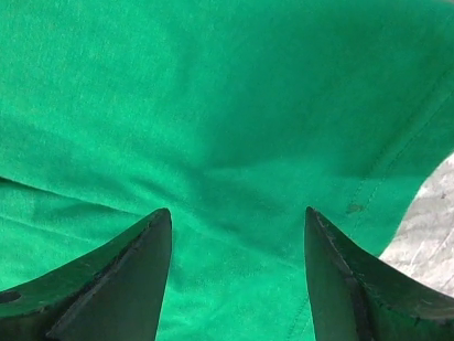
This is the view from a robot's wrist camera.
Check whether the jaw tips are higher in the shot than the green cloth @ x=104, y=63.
no
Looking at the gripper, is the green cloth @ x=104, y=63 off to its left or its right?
left
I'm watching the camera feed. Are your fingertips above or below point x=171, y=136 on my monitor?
below
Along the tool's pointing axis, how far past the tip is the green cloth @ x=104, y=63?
roughly 4.1 cm
